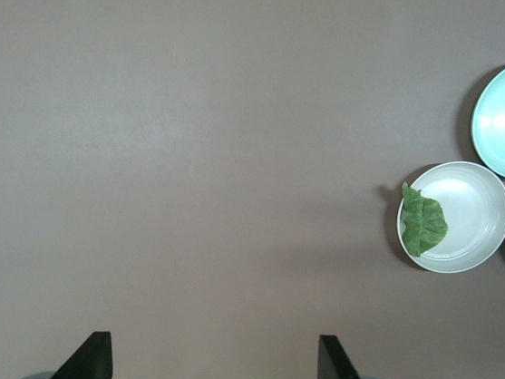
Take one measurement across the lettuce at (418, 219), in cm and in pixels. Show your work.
Real size ≈ 7.6 cm
Opposite edges: (402, 220), (444, 218)
Apparent size = √((444 − 402)² + (220 − 218)²) = 42 px
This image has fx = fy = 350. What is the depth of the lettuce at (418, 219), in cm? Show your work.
Depth = focal length × real size ÷ apparent size = 350 × 7.6 ÷ 42 = 63.3 cm
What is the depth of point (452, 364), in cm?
68.3
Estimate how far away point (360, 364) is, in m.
0.685
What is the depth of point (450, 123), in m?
0.605
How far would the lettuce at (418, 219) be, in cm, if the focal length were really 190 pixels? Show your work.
Depth = focal length × real size ÷ apparent size = 190 × 7.6 ÷ 42 = 34.4 cm
